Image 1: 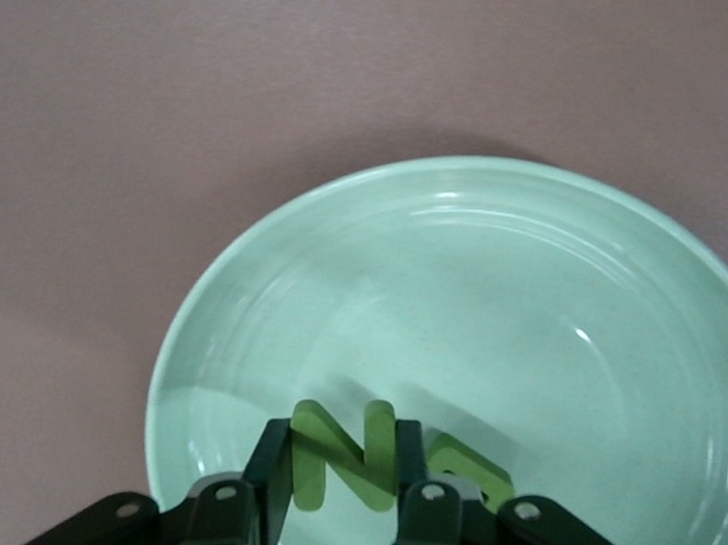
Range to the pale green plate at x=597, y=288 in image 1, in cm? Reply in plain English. Roughly 16.7cm.
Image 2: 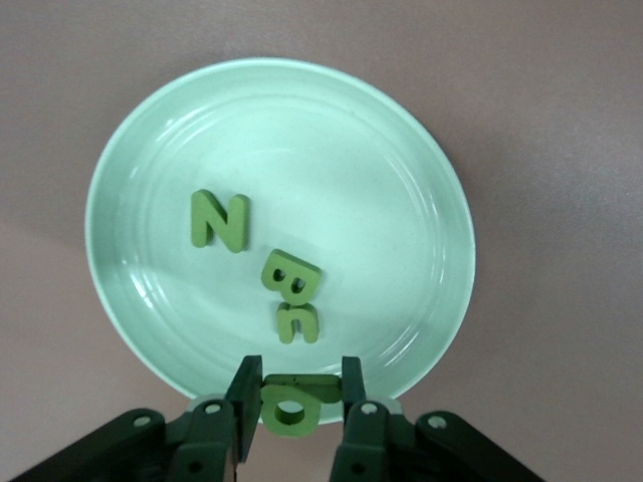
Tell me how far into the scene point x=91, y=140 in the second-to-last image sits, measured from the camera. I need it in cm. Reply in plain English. Point x=91, y=140 in the second-to-last image sits about 18.3cm away.
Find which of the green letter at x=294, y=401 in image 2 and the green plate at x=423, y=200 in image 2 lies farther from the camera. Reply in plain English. The more distant is the green plate.
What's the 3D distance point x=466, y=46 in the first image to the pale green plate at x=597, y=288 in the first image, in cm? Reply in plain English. About 8.5cm.
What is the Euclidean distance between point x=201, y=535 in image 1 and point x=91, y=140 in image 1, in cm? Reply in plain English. About 14.0cm, straight-line.
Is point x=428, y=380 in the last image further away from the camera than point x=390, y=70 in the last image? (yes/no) Yes
